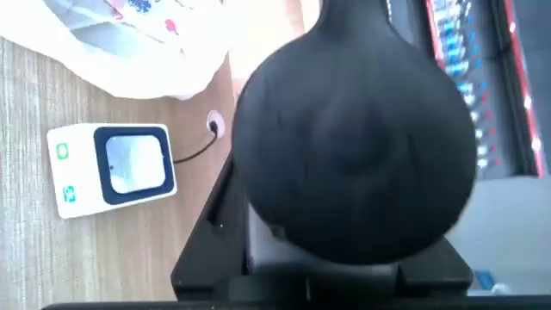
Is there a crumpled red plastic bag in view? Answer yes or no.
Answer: no
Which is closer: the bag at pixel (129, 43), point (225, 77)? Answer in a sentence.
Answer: Comparing the bag at pixel (129, 43) with point (225, 77), the nearer to the camera is the bag at pixel (129, 43).
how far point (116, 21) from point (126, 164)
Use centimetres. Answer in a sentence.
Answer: Taking depth into account, point (116, 21) and point (126, 164) are 22.5 cm apart.
